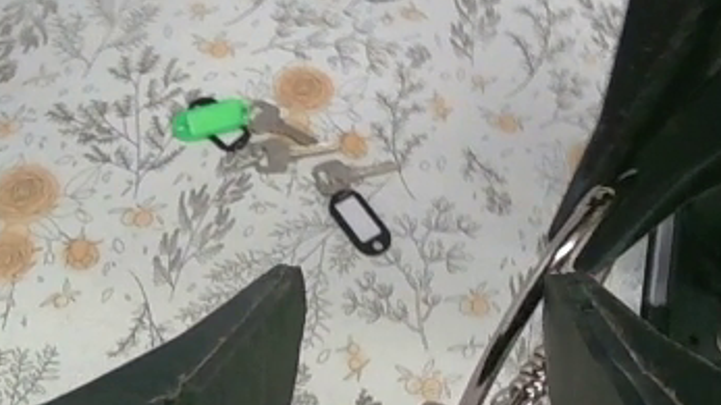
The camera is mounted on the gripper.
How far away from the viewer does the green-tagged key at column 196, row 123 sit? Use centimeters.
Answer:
The camera is 50.7 centimetres from the green-tagged key at column 196, row 123.
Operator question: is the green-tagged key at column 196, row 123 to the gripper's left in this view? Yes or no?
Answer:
Yes.
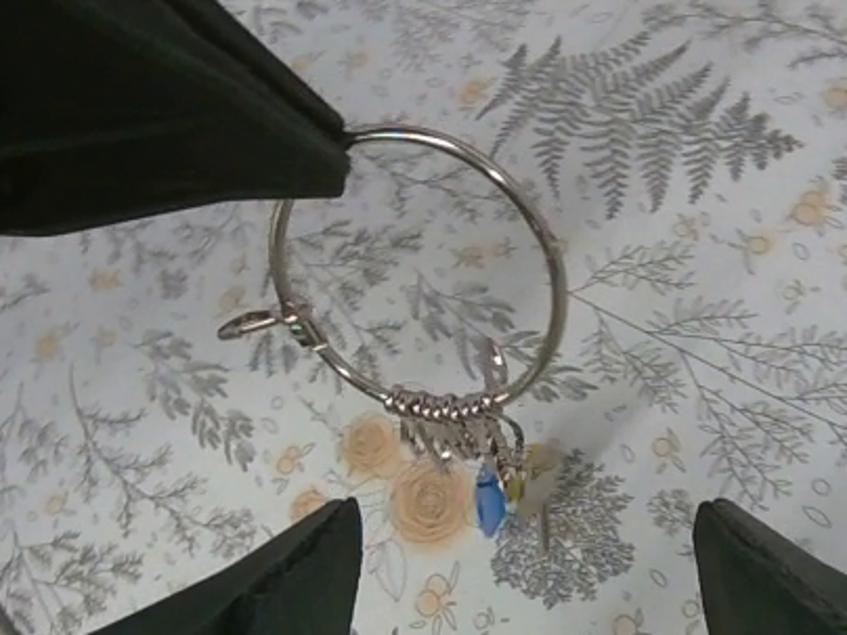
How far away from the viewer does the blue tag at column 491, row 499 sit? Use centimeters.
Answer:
The camera is 30.3 centimetres from the blue tag at column 491, row 499.
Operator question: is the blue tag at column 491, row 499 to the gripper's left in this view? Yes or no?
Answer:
Yes.
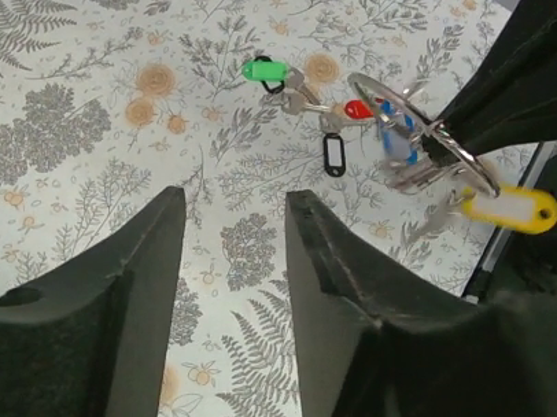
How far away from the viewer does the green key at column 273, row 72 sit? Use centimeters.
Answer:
The camera is 57.5 centimetres from the green key at column 273, row 72.
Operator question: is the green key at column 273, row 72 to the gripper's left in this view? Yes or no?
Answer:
No.
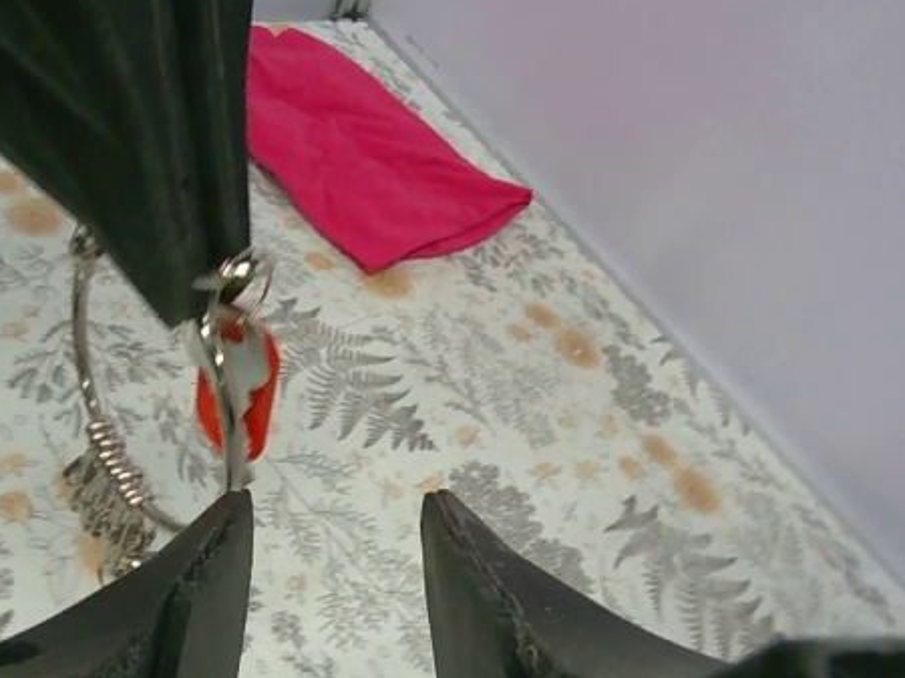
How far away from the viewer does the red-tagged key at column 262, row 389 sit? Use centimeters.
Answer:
The camera is 17.8 centimetres from the red-tagged key at column 262, row 389.
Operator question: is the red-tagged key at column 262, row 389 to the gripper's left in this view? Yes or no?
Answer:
Yes.
